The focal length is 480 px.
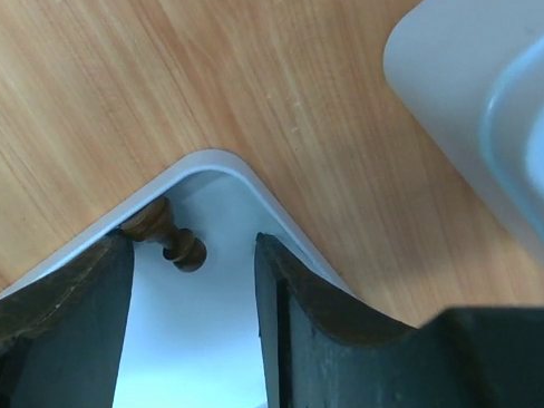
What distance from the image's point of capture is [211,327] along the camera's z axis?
0.545 feet

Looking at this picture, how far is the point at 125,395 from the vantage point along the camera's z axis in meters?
0.18

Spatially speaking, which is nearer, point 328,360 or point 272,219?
point 328,360

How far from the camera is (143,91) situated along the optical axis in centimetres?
12.6

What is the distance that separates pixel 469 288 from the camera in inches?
6.63

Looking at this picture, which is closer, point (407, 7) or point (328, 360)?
point (328, 360)

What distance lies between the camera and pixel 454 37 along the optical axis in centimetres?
10.0

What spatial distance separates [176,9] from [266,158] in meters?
0.05

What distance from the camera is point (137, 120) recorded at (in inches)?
5.09

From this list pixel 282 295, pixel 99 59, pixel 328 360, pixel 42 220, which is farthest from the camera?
pixel 42 220

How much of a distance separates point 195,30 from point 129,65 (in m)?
0.02

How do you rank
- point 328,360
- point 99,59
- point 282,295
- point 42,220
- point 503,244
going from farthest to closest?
point 503,244 > point 42,220 > point 99,59 > point 282,295 > point 328,360

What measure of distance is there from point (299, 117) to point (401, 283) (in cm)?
6.8

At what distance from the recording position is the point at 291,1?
119 millimetres

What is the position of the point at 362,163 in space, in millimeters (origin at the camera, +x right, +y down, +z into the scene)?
(26, -12, 143)

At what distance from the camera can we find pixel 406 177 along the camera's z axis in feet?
0.48

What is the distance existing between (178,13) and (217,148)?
0.04 meters

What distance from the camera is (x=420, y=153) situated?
143mm

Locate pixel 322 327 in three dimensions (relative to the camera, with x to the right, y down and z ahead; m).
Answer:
(0.007, 0.018, 0.074)

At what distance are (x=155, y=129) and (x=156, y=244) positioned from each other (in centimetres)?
3.7

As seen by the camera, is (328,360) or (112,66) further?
(112,66)

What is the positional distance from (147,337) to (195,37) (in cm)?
10.3

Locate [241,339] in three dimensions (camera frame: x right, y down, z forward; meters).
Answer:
(-0.011, 0.047, 0.170)
